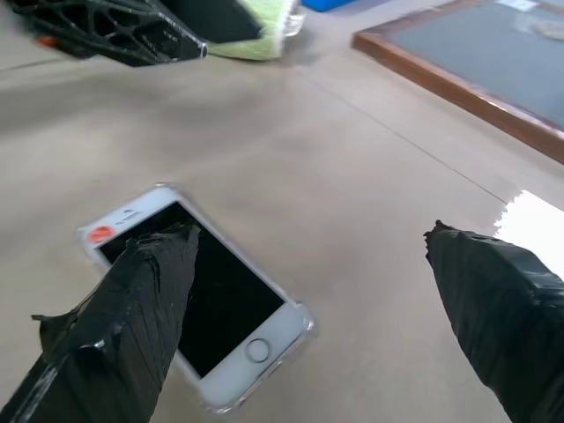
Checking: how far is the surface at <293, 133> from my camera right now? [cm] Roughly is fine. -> Estimated at 24 cm.
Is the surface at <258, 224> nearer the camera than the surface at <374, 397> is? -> no
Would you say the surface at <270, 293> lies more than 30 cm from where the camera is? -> no
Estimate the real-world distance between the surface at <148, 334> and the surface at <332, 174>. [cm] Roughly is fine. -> I get 17 cm.
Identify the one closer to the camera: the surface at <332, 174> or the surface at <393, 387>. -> Closer: the surface at <393, 387>
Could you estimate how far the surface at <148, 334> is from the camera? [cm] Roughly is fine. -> Depth: 7 cm.
